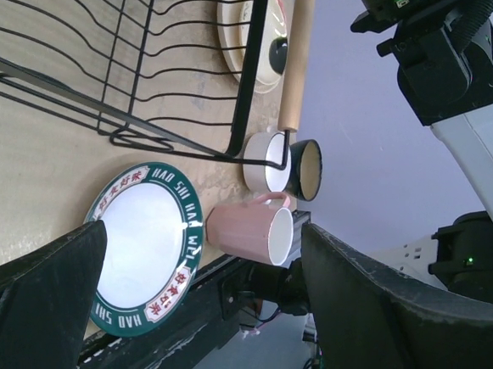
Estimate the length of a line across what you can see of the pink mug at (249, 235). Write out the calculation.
Physical size ≈ 8.2 cm
Edge pixels: (249, 201), (249, 259)
Size in the image = 259 − 201 = 58 px
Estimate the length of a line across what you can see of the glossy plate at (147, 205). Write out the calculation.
Physical size ≈ 19.9 cm
Edge pixels: (141, 164), (150, 330)
Size in the image = √((150 − 141)² + (330 − 164)²) = 166 px
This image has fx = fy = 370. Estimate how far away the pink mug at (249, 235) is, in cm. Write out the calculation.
Depth = focal length × physical size / size in the image = 370 × 8.2 / 58 = 52.3 cm
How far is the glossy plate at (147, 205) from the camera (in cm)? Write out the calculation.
Depth = focal length × physical size / size in the image = 370 × 19.9 / 166 = 44.4 cm
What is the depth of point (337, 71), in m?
0.814
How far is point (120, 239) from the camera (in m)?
0.411
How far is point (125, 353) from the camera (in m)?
0.427
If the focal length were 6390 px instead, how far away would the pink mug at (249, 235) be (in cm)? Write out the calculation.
Depth = focal length × physical size / size in the image = 6390 × 8.2 / 58 = 903.4 cm
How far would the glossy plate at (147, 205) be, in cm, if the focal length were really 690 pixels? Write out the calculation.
Depth = focal length × physical size / size in the image = 690 × 19.9 / 166 = 82.7 cm
